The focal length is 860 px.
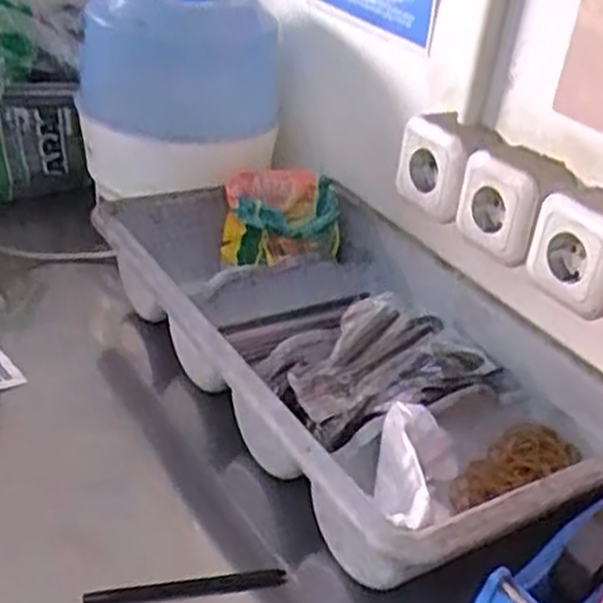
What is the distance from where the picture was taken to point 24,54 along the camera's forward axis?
1.059 meters

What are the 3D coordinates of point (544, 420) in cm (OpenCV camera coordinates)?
(21.2, 10.3, 74.6)

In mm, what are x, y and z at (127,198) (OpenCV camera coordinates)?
(-177, -104, 890)

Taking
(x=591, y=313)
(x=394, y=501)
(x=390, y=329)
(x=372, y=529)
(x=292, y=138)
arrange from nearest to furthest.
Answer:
(x=372, y=529) < (x=394, y=501) < (x=591, y=313) < (x=390, y=329) < (x=292, y=138)

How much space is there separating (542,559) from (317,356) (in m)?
0.255

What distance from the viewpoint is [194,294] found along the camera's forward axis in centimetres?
84.0

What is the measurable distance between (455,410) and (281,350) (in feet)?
0.512

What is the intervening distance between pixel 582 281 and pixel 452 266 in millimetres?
184

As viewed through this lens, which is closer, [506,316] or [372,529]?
[372,529]

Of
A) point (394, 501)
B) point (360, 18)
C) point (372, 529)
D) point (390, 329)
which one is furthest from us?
point (360, 18)

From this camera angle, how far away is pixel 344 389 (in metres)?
0.717

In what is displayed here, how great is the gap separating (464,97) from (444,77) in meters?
0.028

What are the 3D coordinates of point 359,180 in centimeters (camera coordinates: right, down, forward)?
(8.1, -16.8, 120.8)

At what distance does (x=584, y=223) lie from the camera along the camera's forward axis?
65.3cm

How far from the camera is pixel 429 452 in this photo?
2.192 ft

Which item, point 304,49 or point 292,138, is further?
point 292,138

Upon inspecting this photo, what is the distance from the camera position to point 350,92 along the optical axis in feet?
3.601

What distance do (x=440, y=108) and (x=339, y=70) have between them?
29.5 cm

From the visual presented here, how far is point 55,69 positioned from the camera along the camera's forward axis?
3.449 ft

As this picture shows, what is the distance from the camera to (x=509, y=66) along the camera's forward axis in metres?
0.754

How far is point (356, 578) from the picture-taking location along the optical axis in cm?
59.6

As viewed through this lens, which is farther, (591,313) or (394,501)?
(591,313)

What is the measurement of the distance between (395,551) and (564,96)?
0.401 meters
